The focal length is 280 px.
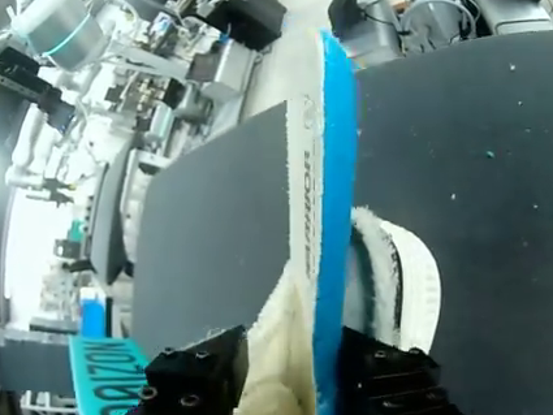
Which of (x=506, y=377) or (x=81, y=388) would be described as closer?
(x=506, y=377)

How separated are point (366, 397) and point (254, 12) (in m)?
2.218

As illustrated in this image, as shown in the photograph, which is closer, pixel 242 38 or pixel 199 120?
pixel 242 38

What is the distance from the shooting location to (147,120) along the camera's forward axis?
118.39 inches

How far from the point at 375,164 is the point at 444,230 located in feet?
0.218

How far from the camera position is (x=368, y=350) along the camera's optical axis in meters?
0.083

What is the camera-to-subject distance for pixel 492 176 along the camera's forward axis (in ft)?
0.381

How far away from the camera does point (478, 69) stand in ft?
0.423

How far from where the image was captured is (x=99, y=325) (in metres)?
1.069

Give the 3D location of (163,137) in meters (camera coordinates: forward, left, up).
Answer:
(2.843, 1.269, 0.805)

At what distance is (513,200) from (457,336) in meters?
0.079

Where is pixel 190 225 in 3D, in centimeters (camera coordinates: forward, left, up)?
(37.0, 12.0, -2.4)

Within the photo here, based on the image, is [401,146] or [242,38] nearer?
[401,146]

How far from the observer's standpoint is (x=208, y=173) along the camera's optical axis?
0.362m

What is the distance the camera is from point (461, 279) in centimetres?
11.9

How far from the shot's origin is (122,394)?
0.874 feet

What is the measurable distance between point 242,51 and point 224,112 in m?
0.500
